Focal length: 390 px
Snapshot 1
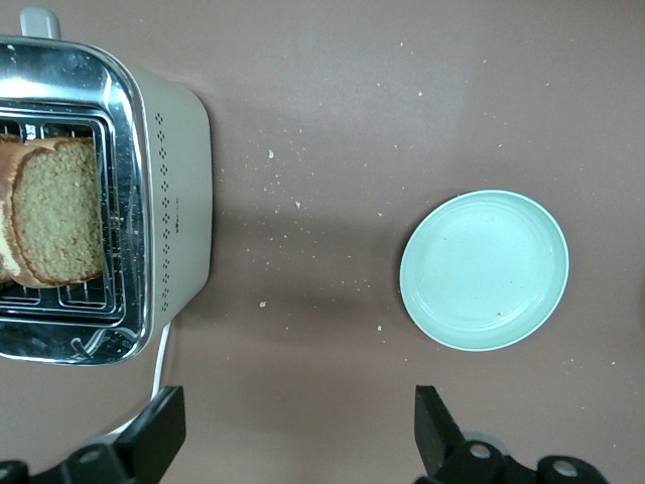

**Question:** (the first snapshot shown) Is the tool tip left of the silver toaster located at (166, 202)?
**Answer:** no

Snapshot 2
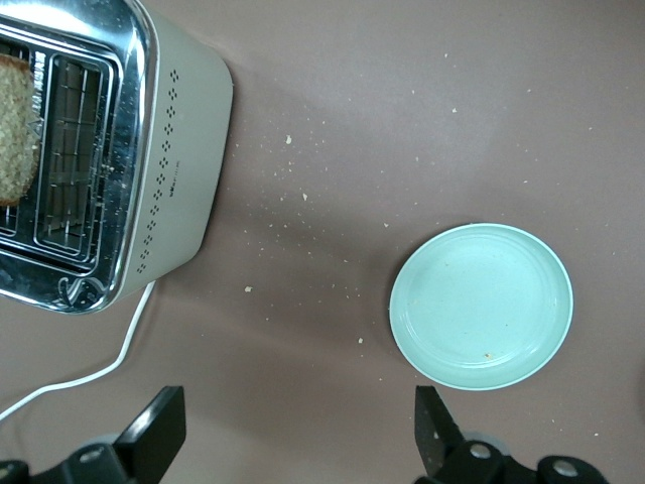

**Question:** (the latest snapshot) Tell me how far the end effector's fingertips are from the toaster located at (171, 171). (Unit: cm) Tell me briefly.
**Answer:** My estimate: 23.3 cm.

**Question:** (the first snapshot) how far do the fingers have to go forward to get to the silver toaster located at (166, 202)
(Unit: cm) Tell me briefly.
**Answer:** Close to 16.3 cm.

